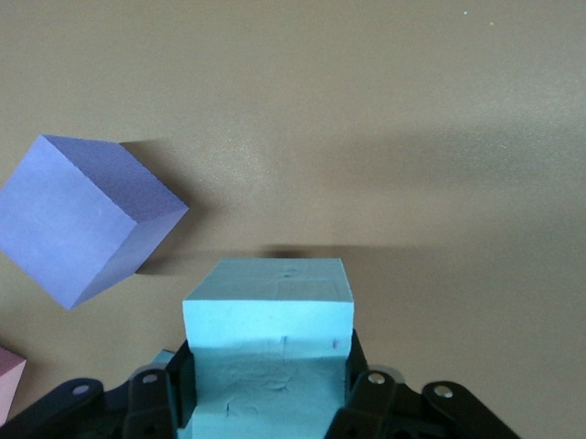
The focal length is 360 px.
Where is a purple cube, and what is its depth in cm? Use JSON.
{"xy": [83, 220], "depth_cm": 16.5}
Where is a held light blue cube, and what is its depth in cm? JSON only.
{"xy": [267, 306], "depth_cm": 12.7}
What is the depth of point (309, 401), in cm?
13.3
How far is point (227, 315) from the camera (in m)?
0.128
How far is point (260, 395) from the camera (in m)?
0.133
